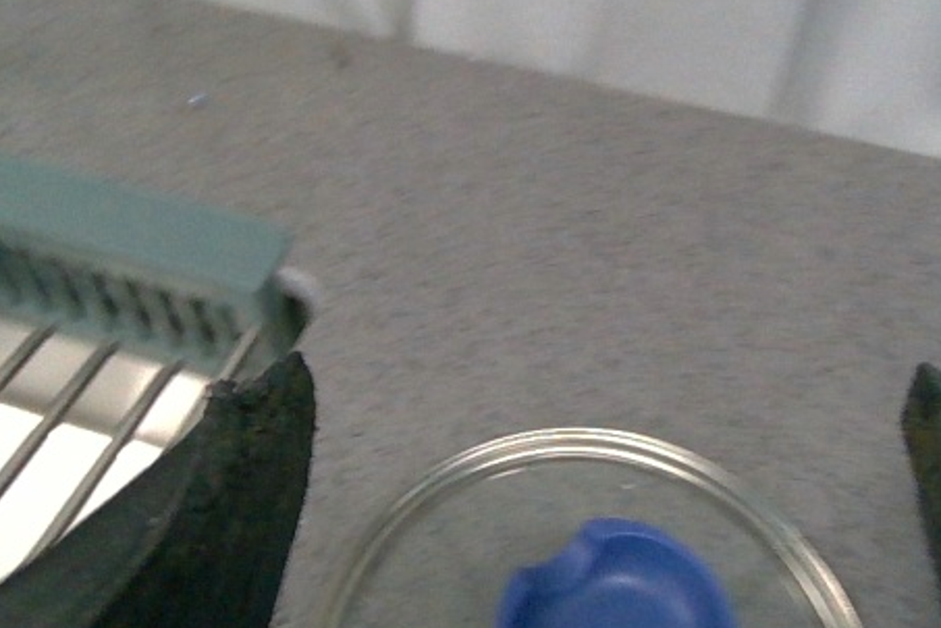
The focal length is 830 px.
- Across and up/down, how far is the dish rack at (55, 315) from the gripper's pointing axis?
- Left 23.3 cm; down 16.0 cm.
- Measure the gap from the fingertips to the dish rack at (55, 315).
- Around 37.0 cm.
